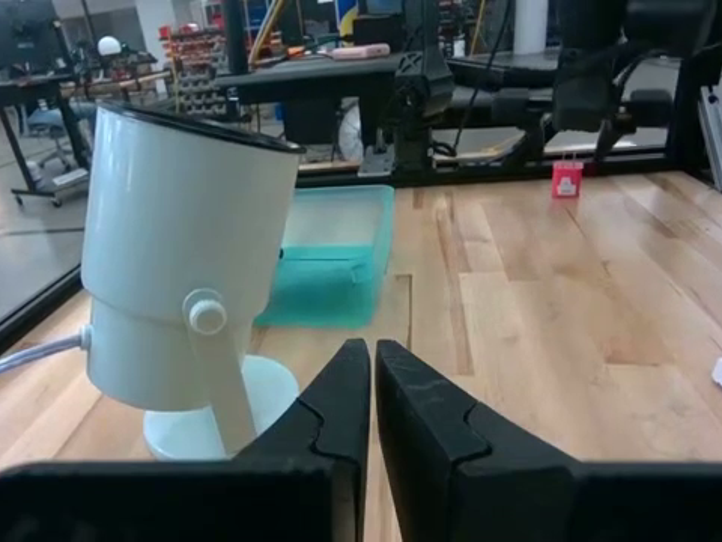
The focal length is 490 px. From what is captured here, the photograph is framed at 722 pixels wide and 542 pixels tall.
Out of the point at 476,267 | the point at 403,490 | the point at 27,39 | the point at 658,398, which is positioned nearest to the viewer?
the point at 403,490

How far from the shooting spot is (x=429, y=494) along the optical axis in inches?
2.67

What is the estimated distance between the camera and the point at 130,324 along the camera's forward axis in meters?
0.229

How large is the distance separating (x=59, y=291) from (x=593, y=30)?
61.8 cm

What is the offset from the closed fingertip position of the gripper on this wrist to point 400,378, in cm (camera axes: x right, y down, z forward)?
(0.4, -0.2, -2.6)

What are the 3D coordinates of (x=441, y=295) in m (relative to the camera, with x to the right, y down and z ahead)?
(0.075, 0.024, 0.469)

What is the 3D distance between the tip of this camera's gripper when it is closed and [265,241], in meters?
0.152

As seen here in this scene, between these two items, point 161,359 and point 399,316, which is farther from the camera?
point 399,316

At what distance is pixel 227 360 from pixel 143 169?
101 mm

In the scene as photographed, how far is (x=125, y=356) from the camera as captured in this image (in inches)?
9.19

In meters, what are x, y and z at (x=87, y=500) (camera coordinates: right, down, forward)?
(-0.020, 0.017, 0.033)

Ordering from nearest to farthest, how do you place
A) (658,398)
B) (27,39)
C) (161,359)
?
1. (161,359)
2. (658,398)
3. (27,39)

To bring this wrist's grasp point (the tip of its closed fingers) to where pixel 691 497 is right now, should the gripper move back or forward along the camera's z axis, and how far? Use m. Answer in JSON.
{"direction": "back", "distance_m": 0.073}

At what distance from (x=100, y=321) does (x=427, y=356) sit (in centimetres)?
24.5

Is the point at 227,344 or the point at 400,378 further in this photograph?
the point at 227,344

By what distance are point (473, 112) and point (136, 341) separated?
60.4 centimetres

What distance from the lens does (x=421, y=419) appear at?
0.070m

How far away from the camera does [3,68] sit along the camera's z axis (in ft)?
9.862

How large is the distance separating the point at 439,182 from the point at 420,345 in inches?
15.89

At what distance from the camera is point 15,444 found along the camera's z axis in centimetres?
33.4

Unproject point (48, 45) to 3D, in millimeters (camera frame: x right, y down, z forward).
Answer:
(-2067, -1491, 3074)

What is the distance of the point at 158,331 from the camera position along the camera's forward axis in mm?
230

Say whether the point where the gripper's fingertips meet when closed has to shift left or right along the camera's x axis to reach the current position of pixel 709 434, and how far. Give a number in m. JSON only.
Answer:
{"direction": "right", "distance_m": 0.212}

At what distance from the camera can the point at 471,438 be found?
0.064 metres

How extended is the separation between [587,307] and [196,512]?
45.2cm

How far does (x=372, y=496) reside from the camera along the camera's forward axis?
0.288m

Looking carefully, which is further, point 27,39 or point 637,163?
point 27,39
